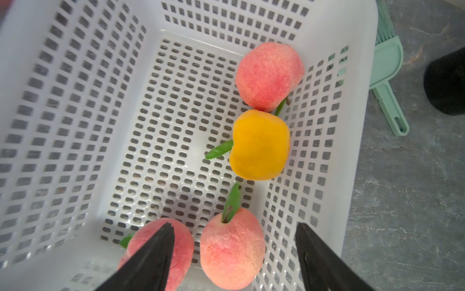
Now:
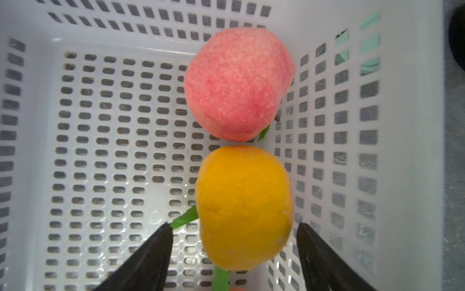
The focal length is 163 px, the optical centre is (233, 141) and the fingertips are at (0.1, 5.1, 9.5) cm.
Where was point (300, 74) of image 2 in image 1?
[307, 77]
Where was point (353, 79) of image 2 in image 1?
[333, 78]
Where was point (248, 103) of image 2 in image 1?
[274, 81]
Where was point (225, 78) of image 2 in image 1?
[264, 66]
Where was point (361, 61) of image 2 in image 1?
[338, 70]
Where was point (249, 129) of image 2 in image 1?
[272, 97]
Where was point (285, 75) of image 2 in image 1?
[297, 72]
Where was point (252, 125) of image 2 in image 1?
[274, 94]
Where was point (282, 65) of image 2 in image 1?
[296, 66]
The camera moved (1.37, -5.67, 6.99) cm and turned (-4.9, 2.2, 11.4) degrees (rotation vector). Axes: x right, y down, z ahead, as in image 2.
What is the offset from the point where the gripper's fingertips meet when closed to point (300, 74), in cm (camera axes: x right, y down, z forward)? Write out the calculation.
Match in image 1: (307, 77)
Lens distortion: small, but non-square pixels can throw off triangulation
Depth ≈ 12.1 cm
Right of the camera ≈ 5.0 cm
Down from the camera ≈ -4.6 cm
From the fingertips = (right, down, depth) - fingertips = (5.0, -4.6, 12.1) - (0.1, 5.1, 9.5) = (4.9, -9.7, 2.6) cm
Would the fingertips close on that exact spot? no
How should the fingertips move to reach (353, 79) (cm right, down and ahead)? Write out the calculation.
Match in image 1: (333, 78)
Lens distortion: small
Corrected for the turn = (333, 78) rotated by (4.9, -2.2, -11.4) degrees = (313, 44)
Disparity in x = 313 - 353 = -40 px
Pixels from centre = 313 - 233 = 80 px
Depth = (focal length * move right - pixels from centre * move ahead) / disparity = (163 * 1.37 - 80 * 6.99) / (-40) = (223.31 - 559.2) / (-40) = -335.89 / (-40) = 8.4 cm
Right of the camera ≈ 6.2 cm
Down from the camera ≈ -2.9 cm
From the fingertips = (right, down, depth) - fingertips = (6.2, -2.9, 8.4) - (0.1, 5.1, 9.5) = (6.1, -8.0, -1.1) cm
Would the fingertips close on that exact spot? no
